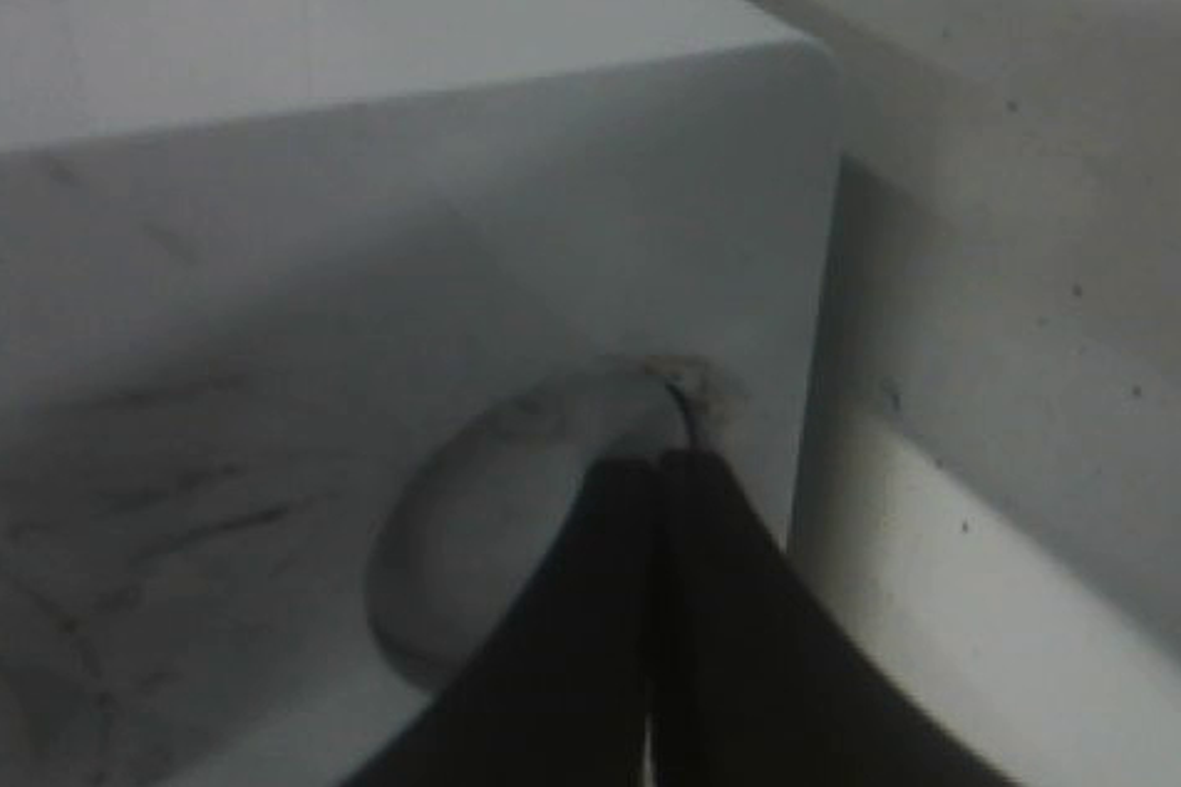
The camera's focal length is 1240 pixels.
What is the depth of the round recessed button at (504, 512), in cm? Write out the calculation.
Physical size ≈ 3.6 cm
Edges: (369, 625), (693, 358)
Size in the image = √((693 − 369)² + (625 − 358)²) = 420 px
Depth = focal length × physical size ÷ size in the image = 1240 × 3.6 ÷ 420 = 10.6 cm
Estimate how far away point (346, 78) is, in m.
0.09
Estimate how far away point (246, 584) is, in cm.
9.9
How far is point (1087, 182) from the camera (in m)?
0.11
